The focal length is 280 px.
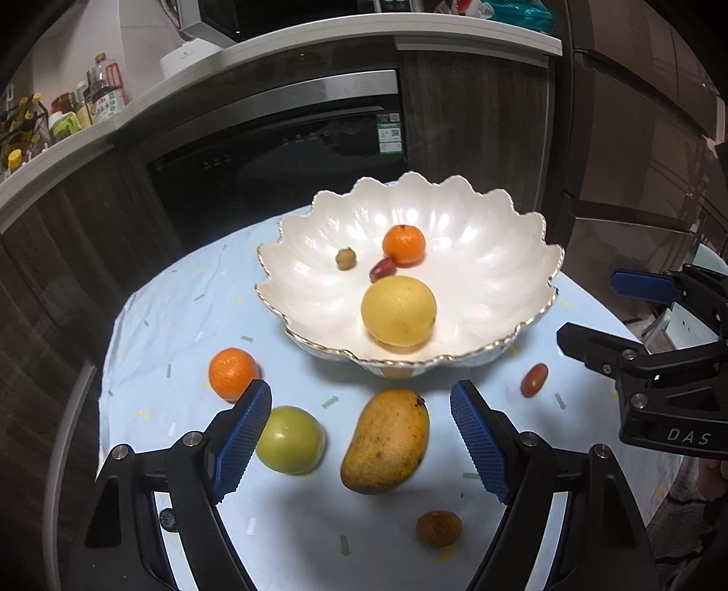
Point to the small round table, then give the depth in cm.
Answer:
(150, 318), 30.6 cm

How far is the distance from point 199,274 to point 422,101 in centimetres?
48.7

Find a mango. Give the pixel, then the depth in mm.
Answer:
[387,440], 154 mm

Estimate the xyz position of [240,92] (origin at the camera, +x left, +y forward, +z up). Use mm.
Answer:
(230, 375, 415)

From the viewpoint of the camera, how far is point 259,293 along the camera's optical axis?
20.7cm

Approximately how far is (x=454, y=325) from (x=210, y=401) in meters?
0.23

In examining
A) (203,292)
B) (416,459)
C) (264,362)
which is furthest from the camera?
(203,292)

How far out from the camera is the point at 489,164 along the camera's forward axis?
488 millimetres

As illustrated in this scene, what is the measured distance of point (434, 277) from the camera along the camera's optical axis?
0.932 ft

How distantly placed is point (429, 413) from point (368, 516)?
0.288 feet

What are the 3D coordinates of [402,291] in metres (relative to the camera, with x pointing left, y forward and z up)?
(-0.030, 0.202, 0.013)

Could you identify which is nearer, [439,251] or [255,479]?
[255,479]

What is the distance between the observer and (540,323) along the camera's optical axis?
22.8 centimetres

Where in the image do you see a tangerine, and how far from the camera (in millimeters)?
[403,244], 283 millimeters

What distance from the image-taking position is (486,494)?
143mm

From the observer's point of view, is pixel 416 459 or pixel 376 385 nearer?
pixel 416 459

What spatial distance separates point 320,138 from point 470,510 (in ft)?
1.92

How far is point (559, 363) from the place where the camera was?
0.20 m

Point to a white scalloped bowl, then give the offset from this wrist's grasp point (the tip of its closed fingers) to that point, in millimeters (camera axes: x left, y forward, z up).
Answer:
[500, 272], offset (-146, 133, 73)

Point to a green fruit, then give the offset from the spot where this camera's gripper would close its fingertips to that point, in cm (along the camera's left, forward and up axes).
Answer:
(291, 438), offset (4.2, 2.4, -4.4)

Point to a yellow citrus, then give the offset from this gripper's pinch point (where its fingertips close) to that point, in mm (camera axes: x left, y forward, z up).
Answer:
(398, 312), offset (-27, 67, 33)

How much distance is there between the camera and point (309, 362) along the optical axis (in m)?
0.24

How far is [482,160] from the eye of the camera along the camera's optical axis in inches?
19.01
